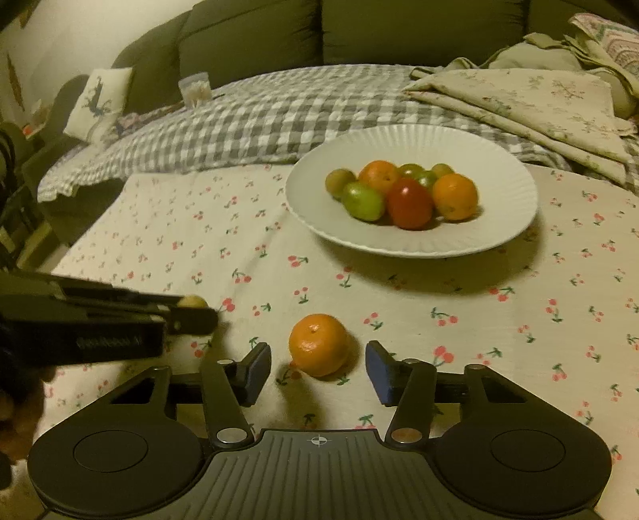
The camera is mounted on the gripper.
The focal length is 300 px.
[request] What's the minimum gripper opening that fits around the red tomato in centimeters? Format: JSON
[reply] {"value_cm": 3.7}
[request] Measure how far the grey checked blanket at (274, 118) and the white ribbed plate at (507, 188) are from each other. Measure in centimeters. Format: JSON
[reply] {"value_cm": 30.1}
